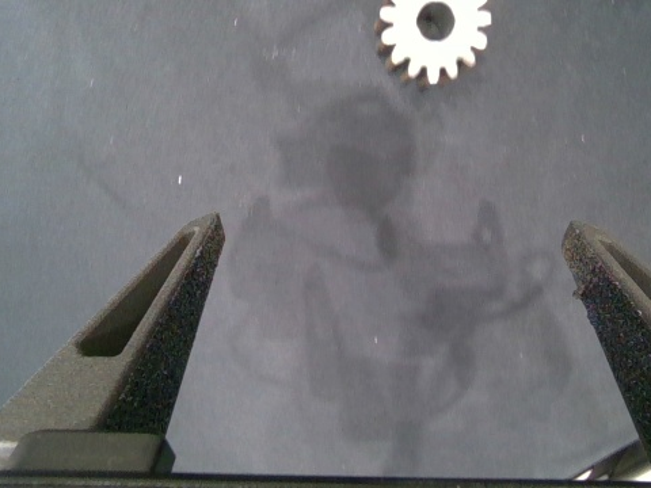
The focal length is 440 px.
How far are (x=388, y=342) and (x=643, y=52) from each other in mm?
182

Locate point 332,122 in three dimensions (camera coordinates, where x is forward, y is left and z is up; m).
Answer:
(0.200, -0.004, 0.055)

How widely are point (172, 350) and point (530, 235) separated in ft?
0.590

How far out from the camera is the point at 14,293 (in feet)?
0.731

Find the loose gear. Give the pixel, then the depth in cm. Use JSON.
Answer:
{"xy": [434, 37], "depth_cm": 17.9}

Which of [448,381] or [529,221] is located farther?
[448,381]

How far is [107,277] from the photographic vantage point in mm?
220

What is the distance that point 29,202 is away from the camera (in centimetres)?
21.1

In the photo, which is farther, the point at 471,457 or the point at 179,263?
the point at 471,457

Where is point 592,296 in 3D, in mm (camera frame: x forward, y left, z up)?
(106, -67, -13)

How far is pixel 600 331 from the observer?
0.336 ft

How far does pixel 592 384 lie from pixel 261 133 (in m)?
0.220

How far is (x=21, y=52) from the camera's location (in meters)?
0.194

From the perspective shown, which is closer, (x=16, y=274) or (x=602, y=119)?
(x=602, y=119)

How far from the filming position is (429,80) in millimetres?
173

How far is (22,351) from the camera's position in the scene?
231 mm

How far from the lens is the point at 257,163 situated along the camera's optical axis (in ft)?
0.673

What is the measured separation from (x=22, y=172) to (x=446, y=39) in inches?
7.65
